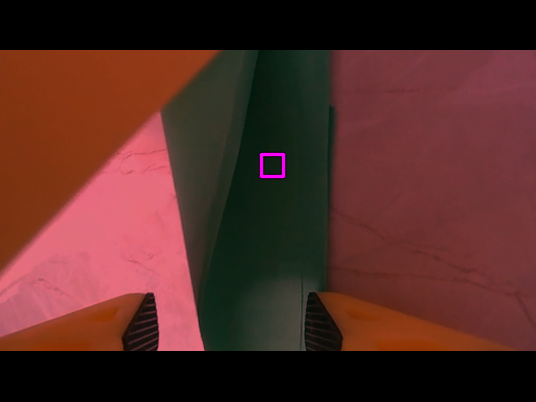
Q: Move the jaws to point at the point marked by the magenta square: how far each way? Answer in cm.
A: 0.9 right; 3.0 up
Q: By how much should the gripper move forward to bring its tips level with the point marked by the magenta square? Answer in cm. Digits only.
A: 1.5
